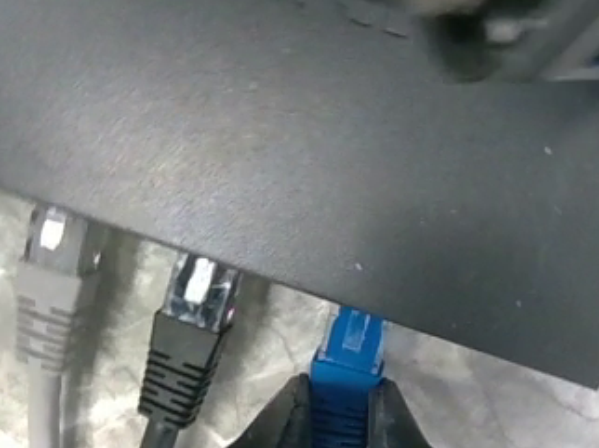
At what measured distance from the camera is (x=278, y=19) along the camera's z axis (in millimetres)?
118

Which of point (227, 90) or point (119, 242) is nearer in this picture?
point (227, 90)

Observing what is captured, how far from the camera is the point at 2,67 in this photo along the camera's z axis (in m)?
0.12

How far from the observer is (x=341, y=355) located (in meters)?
0.14

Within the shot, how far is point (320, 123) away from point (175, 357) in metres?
0.05

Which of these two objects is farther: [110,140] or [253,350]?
[253,350]

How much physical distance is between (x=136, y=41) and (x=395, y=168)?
0.04 m

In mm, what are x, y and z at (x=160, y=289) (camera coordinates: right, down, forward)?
(-29, 14, 156)

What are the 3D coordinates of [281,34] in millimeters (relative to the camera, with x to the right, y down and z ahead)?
(-2, -29, 118)

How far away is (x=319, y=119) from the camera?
0.12m

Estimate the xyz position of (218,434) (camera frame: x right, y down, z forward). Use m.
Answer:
(-0.018, 0.046, 0.158)

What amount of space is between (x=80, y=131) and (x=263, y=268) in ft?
0.12

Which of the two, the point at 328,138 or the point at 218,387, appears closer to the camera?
the point at 328,138

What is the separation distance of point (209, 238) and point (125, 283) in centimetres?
4.1

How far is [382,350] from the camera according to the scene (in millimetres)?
143

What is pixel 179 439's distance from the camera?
15.9cm

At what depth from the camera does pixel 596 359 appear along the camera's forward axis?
117 millimetres

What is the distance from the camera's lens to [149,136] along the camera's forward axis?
0.403 ft

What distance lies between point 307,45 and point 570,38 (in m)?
0.07

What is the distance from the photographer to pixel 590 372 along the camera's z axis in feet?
0.39

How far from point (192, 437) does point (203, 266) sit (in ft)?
0.15
